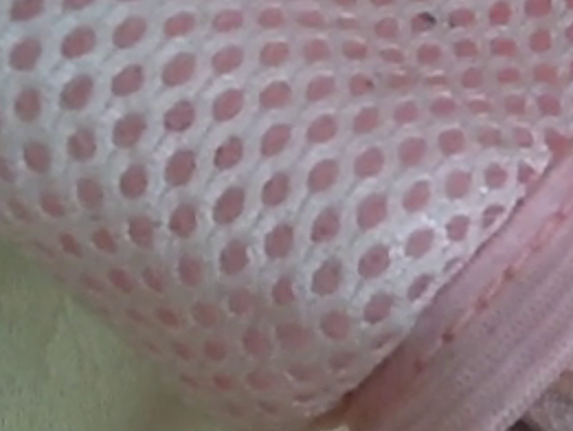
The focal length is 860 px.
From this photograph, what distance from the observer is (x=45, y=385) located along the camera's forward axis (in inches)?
6.57

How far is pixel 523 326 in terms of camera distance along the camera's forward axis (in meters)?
0.071

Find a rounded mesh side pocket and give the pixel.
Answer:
[163, 34]

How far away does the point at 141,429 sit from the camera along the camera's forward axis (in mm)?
172

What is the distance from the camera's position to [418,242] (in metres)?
0.072

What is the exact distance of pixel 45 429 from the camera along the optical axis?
6.51 inches

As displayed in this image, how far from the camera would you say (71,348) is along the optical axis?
0.170 metres

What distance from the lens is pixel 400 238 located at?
2.82 inches
